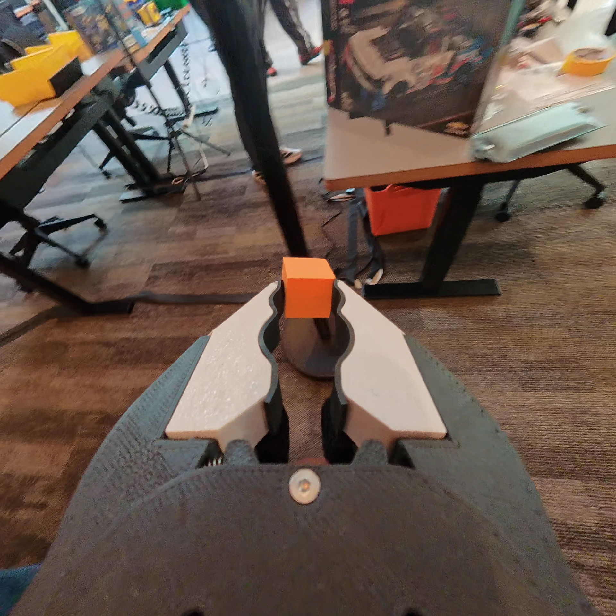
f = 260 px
What's the camera's distance to the surface at (356, 134) in cm? Format: JSON

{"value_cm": 70.3}

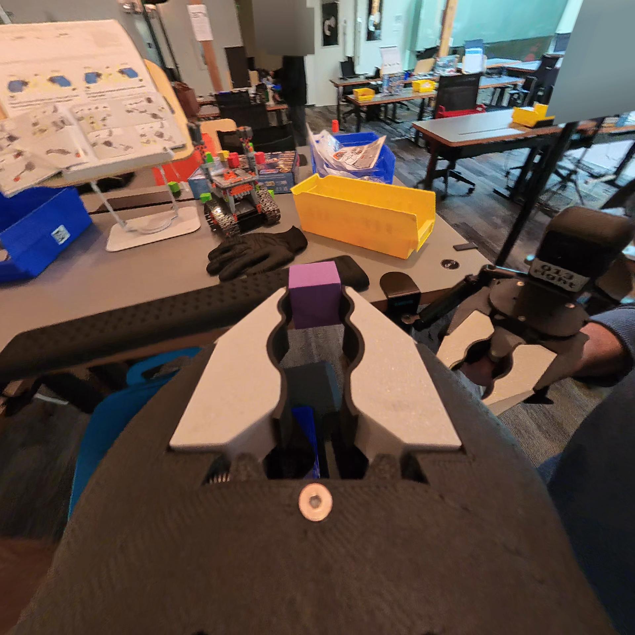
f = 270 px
What's the camera's distance to the surface at (86, 9) in cm? Format: JSON

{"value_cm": 477.6}

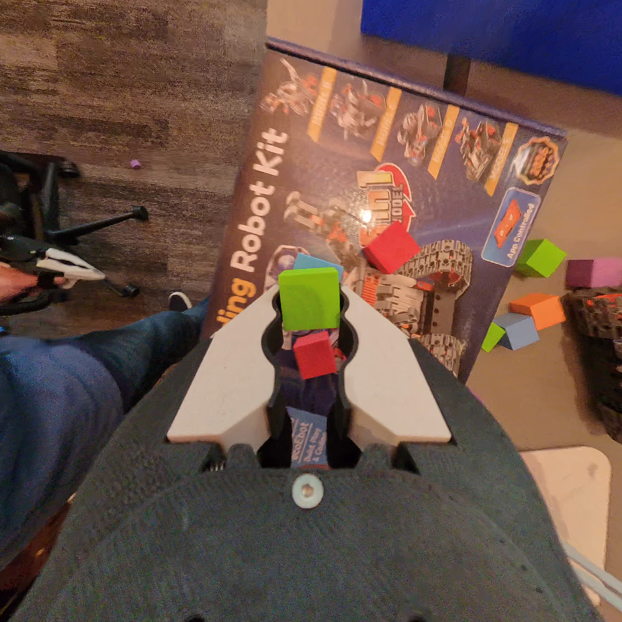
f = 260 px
What's the camera's distance to the surface at (547, 381) in cm? Format: JSON

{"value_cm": 27.3}

